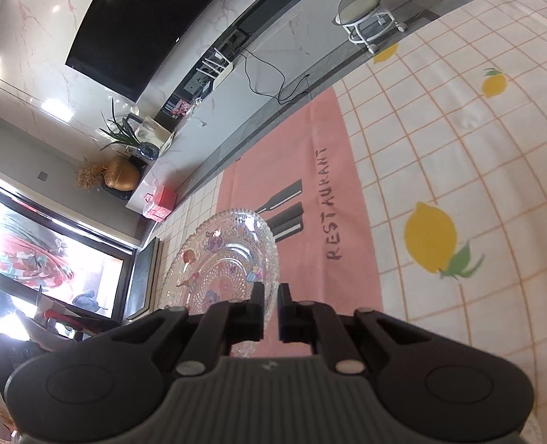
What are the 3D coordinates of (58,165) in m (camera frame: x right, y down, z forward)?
(-2.171, -0.581, 2.072)

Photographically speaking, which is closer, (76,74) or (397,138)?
(397,138)

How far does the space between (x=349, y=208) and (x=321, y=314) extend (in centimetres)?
21.3

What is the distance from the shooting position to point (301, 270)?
30.0 cm

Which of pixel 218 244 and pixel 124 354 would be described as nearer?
pixel 124 354

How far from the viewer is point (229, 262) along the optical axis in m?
0.193

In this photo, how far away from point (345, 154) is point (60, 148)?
287.5cm

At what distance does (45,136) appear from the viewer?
6.181ft

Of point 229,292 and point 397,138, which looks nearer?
point 229,292

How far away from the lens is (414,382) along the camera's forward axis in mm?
46

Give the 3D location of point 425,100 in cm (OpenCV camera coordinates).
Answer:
(17.6, -14.1, 25.6)

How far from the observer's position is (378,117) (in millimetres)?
303

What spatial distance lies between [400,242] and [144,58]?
1.861 metres

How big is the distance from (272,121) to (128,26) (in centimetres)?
114.3

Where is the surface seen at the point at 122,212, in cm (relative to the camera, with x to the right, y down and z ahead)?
(-155.3, -9.7, 249.6)

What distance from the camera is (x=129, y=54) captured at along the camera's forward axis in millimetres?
1345

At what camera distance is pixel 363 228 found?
262 millimetres

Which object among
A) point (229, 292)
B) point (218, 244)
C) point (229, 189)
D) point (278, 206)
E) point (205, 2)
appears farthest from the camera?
point (205, 2)

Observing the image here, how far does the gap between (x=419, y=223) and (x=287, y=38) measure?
1425 mm

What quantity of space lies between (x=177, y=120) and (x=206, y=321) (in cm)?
217.9

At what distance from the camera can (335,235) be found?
0.285 meters

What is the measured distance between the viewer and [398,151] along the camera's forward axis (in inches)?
10.31

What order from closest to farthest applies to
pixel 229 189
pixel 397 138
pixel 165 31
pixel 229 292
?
pixel 229 292 < pixel 397 138 < pixel 229 189 < pixel 165 31
